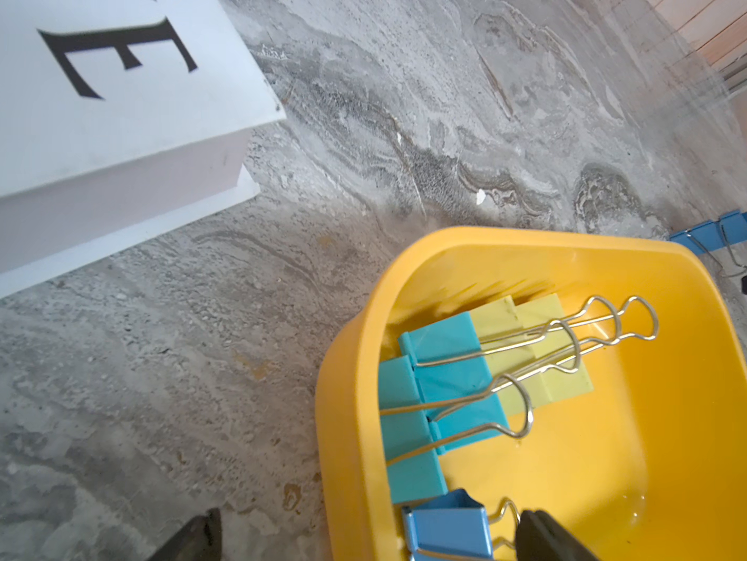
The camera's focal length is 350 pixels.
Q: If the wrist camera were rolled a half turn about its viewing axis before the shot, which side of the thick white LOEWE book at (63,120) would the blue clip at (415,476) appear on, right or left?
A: left
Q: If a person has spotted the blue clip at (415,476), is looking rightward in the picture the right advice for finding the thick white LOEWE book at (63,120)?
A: no
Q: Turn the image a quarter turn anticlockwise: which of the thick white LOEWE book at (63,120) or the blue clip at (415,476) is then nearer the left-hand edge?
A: the thick white LOEWE book
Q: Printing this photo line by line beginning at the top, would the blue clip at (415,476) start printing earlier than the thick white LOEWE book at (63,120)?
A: no
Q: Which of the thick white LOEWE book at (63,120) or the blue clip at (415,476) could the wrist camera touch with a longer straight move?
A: the blue clip
